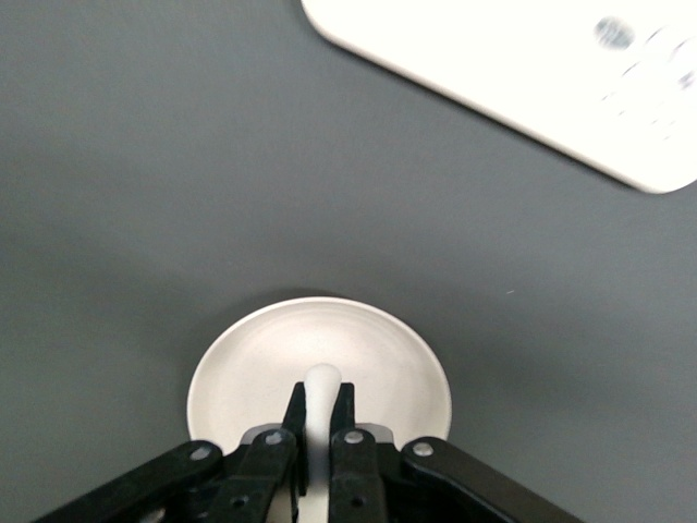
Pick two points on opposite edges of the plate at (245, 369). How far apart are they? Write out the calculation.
Physical span: about 18.2 cm
Edge pixels: (193, 376), (443, 370)
Span in pixels = sqrt((443 - 193)^2 + (376 - 370)^2) = 250 px
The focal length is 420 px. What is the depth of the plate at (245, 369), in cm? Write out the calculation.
Distance = focal length * physical span / span in pixels = 420 * 18.2 / 250 = 30.6 cm
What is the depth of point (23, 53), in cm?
26.2
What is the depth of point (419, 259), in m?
0.31
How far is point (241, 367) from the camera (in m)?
0.32
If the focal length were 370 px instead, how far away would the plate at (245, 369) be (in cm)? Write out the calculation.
Distance = focal length * physical span / span in pixels = 370 * 18.2 / 250 = 26.9 cm
